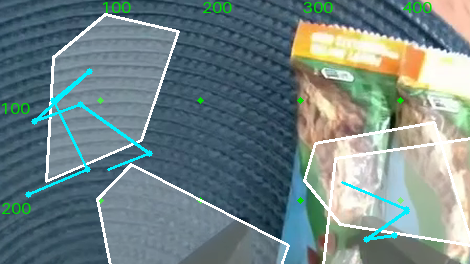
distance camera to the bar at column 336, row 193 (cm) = 11
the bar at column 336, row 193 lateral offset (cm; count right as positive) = 1
